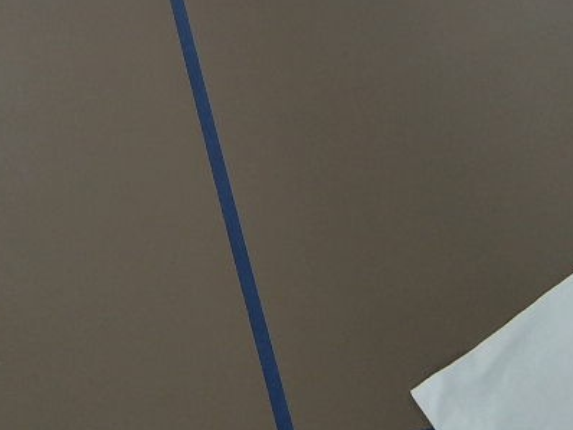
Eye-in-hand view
> Can you estimate how far point 526,199 is from point 343,23? Report lengths in m. A rough figure will do.
0.18 meters
> How far does point 108,239 lie from the point of view of this shot? Report lengths in m. A rough figure will do.
0.46 meters
> Tell me the distance between point 97,292 and point 108,239. Report lengths in m. A rough figure will do.
0.04 meters
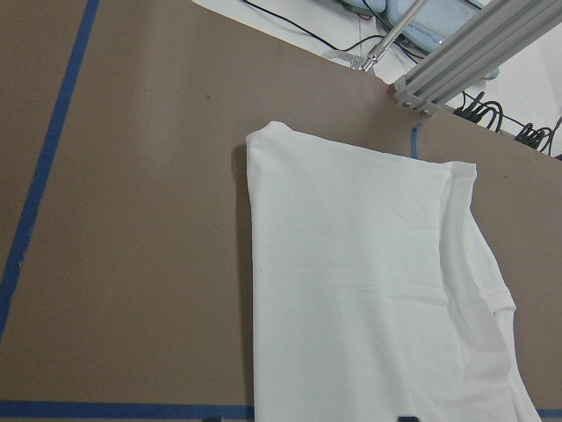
> Can you estimate how far point 174,69 is from point 541,318? Report lengths in m. A rough figure will do.
0.55 meters
> How far does point 355,307 lie from the point of view of this shot? Report lengths in m. A rough figure will do.
0.41 meters
> Tell me the distance between point 362,239 and point 537,255. Report lengths in m. A rough figure will do.
0.32 meters
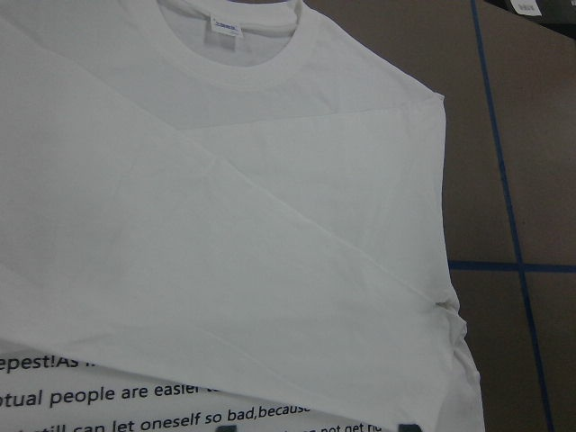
> Can you estimate how far point 180,84 is from point 515,187? Report lengths in m. A rough figure will do.
0.43 meters
> How far does point 439,173 lie from the point of view of this shot? Report lengths in m. A rough figure will do.
0.48 meters
> Tell me the distance between point 101,376 and point 439,173. Report lengths in m. A rough figure will do.
0.39 meters
